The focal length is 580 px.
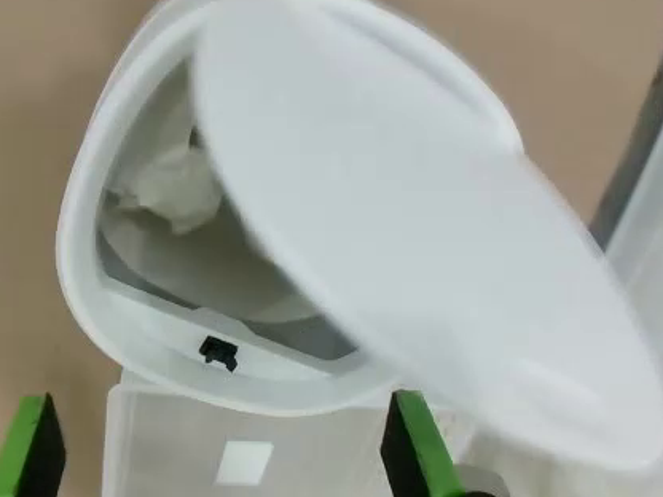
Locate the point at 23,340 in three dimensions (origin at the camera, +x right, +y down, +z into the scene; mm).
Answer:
(-185, 55, 314)

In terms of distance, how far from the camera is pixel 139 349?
0.576 feet

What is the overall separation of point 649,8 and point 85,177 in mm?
333

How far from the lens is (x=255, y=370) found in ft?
0.647

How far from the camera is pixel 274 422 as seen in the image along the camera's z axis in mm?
393

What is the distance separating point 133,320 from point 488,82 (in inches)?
8.92

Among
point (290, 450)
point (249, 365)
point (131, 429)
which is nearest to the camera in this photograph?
point (249, 365)

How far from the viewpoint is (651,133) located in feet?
4.401

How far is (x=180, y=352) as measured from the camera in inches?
7.29

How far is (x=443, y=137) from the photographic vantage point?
13.6cm

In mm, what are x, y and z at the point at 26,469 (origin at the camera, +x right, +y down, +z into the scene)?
(-61, 44, 99)

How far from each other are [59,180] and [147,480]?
9.57 inches

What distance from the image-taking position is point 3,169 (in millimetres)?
261

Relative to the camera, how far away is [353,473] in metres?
0.443

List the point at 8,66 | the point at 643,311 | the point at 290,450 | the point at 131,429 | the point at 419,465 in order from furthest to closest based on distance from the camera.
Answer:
the point at 643,311 → the point at 290,450 → the point at 131,429 → the point at 8,66 → the point at 419,465

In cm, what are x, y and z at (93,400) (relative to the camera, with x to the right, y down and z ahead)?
(-15.5, 10.0, 34.9)

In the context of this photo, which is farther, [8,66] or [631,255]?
[631,255]

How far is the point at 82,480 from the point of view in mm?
385

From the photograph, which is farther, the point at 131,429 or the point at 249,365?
the point at 131,429

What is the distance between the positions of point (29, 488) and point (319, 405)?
117mm

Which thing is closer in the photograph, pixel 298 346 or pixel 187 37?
pixel 187 37

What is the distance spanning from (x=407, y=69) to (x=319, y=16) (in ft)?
0.083

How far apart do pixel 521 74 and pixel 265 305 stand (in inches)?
7.86
